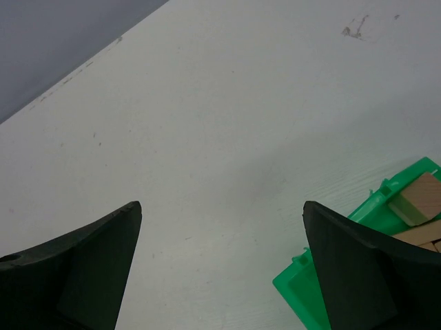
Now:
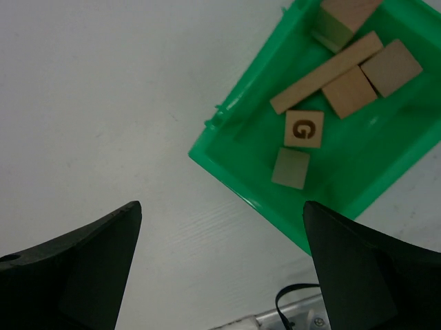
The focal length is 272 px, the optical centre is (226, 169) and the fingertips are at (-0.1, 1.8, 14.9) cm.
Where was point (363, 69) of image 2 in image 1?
[436, 246]
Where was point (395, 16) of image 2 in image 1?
out of view
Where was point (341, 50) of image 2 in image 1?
[416, 226]
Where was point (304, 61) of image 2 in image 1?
[380, 224]
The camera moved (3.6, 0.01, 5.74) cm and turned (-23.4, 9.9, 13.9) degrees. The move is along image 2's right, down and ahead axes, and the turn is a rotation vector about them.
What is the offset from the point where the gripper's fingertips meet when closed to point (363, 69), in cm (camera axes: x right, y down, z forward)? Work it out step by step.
Same point in image 1: (436, 246)
Lens distortion: small, but the parallax is too slight for a reliable depth
Depth ≈ 20.0 cm
Right of the camera = (x - centre x) * depth / focal length = (363 - 226) * 20.0 / 272 = 10.1 cm
Down from the camera = (y - centre y) * depth / focal length = (69 - 169) * 20.0 / 272 = -7.4 cm
Offset = (right, down, depth) - fingertips = (10.1, -7.4, 20.0) - (-0.1, 1.8, 14.9) = (10.2, -9.2, 5.1) cm
Is that point where the fingertips would close? no
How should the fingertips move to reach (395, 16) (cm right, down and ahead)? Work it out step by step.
Same point in image 1: out of view, so can't triangulate
Depth ≈ 17.8 cm
Right of the camera ≈ 11.2 cm
Down from the camera ≈ -10.2 cm
Offset = (right, down, depth) - fingertips = (11.2, -10.2, 17.8) - (-0.1, 1.8, 14.9) = (11.3, -12.0, 2.9) cm
Is that point where the fingertips would close? no
